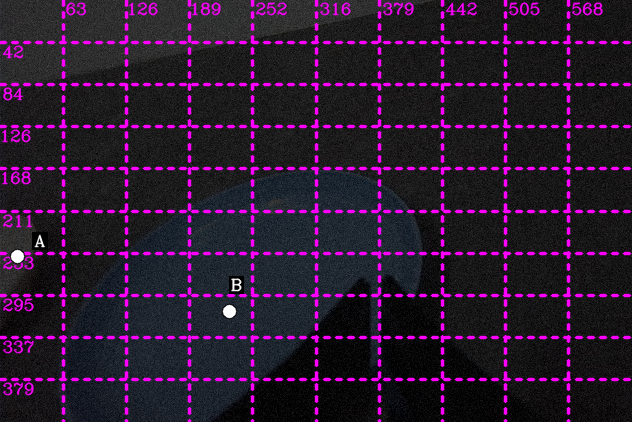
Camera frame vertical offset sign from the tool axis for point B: Down
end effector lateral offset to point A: 265 mm to the left
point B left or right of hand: Left
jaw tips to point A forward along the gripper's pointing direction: 230 mm
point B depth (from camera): 297 mm
